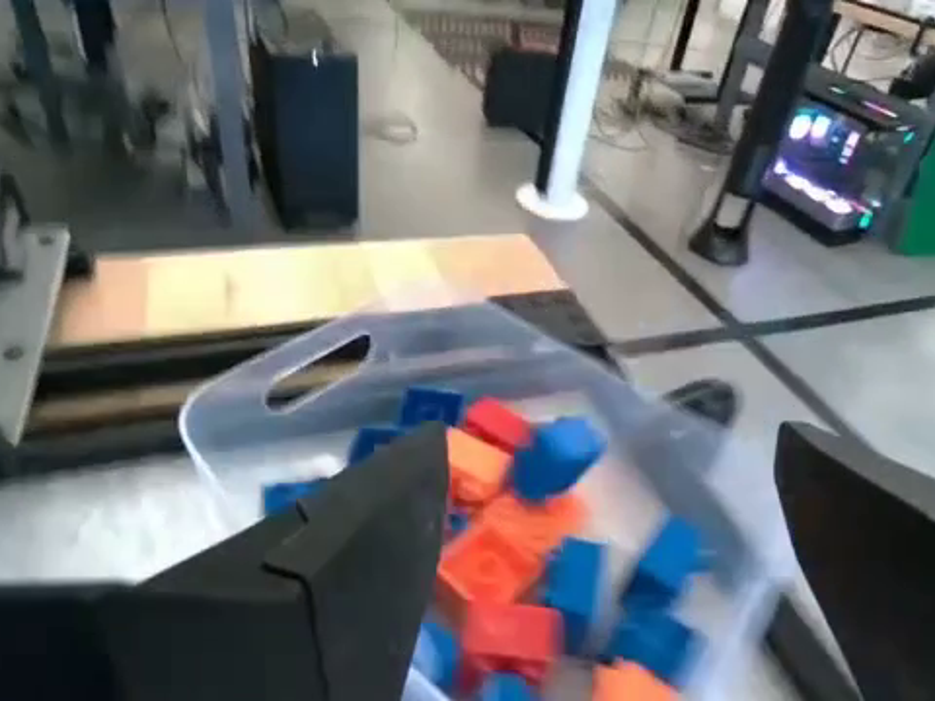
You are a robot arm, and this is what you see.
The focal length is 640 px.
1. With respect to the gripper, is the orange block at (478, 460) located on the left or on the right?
Aligning the TCP with the orange block at (478, 460) requires a shift to the left.
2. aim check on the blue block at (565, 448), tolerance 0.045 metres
no
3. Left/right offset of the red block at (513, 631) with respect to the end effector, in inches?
For the fingers to line up with the red block at (513, 631), the hand should shift 0.8 inches left.
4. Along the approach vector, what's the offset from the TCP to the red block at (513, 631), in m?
In the pointing direction, the distance still to close between the jaws and the red block at (513, 631) is 0.068 metres.
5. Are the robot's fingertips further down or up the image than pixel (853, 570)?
In the image, the robot's fingertips appear further up.
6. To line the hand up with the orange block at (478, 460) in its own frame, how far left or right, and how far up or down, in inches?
The sideways and vertical offset from the gripper's axis to the orange block at (478, 460) is 1.5 inches left and 3.2 inches down.
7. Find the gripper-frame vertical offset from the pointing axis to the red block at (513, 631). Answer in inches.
The up/down offset of the red block at (513, 631) from the tool axis, in the end effector's frame, is 4.2 inches down.
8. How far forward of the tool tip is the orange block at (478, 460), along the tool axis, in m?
Measured along the approach axis, the fingertips are short of the orange block at (478, 460) by 0.138 metres.
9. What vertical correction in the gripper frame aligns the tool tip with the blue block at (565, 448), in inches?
The TCP, moving up or down in the gripper frame to center on the blue block at (565, 448), needs to go 2.9 inches down.
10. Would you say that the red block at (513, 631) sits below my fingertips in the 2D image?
Yes.
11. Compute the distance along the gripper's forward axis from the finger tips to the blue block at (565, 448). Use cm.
Along the tool axis, the blue block at (565, 448) sits beyond the tool tip by 13.3 centimetres.
